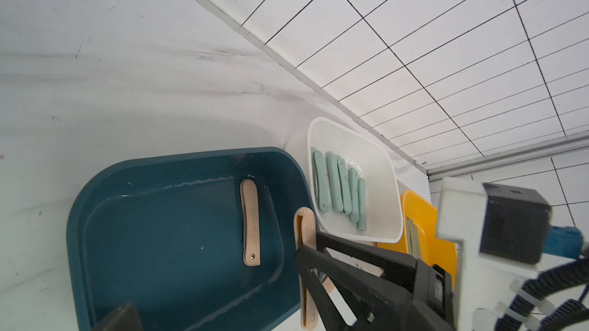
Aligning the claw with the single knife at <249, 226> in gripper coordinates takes 1.7cm to the left and 12.7cm down.
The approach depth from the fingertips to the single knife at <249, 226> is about 19.6cm.
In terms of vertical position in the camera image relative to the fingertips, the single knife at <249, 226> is further up.
